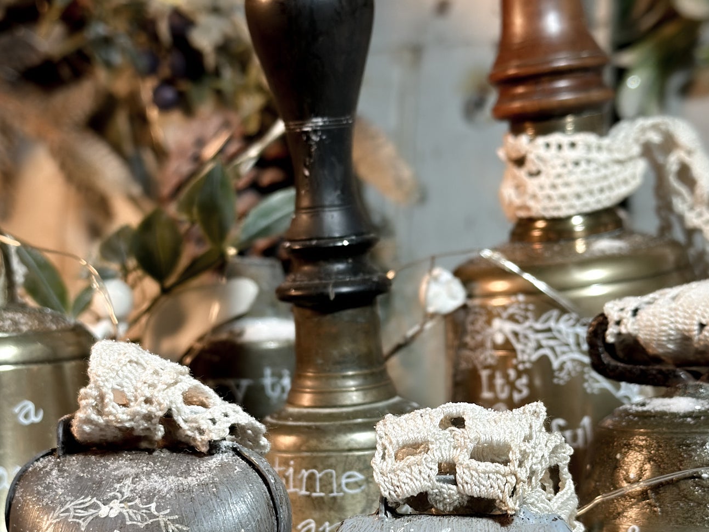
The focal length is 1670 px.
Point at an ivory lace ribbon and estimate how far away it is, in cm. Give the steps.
Location: (477, 460)
Opposite edges: (378, 445), (570, 477)
Size in the image = √((570 - 378)² + (477 - 445)²) = 195 px
Actual size ≈ 5.3 cm
Distance from the camera = focal length · actual size / size in the image = 1670 · 5.3 / 195 = 45.4 cm
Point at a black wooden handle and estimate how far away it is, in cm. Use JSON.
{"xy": [319, 104], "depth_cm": 51.8}
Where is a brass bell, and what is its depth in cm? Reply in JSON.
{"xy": [325, 242], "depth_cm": 52.4}
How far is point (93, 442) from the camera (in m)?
0.47
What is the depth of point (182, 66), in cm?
74.3
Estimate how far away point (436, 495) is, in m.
0.45
